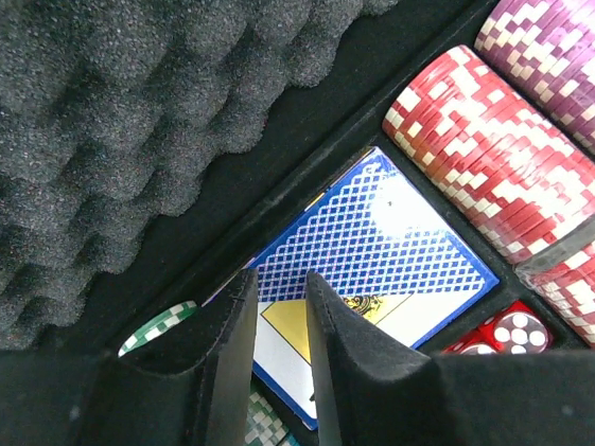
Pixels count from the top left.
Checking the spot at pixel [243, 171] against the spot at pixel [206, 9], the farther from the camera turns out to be the spot at pixel [243, 171].
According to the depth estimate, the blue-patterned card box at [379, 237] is 14.7 cm from the camera.
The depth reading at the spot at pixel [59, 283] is 15.0 cm.
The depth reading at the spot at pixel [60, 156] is 10.2 cm.
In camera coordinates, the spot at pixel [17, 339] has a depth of 15.7 cm.
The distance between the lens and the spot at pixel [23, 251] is 13.0 cm.
